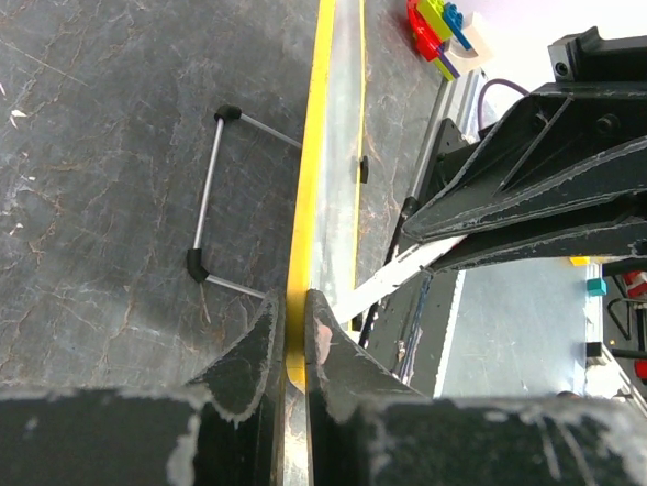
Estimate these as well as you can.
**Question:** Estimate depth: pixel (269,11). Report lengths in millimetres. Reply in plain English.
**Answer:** The camera sees pixel (269,11) at a depth of 475 mm.

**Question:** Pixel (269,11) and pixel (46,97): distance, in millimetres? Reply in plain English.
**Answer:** Pixel (269,11) and pixel (46,97) are 256 mm apart.

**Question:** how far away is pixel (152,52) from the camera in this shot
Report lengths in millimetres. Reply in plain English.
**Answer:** Pixel (152,52) is at a depth of 365 mm.

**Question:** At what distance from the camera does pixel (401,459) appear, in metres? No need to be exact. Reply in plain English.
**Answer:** The distance from the camera to pixel (401,459) is 0.03 m.

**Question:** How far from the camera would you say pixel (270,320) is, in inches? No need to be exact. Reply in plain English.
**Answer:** The range from the camera to pixel (270,320) is 4 in.

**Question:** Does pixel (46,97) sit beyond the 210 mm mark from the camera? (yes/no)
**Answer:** Yes.

